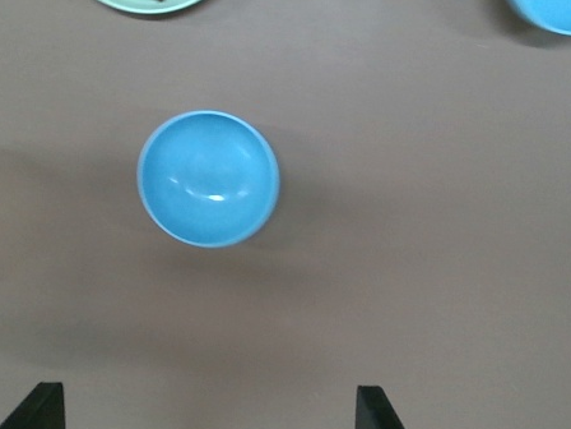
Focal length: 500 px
Q: left or right of the gripper, the blue bowl @ (209, 178)?
A: The blue bowl @ (209, 178)? left.
Q: How far is the blue bowl @ (209, 178) in front of your fingers, counting only the direction they point?
A: 37.1 centimetres along the approach axis.
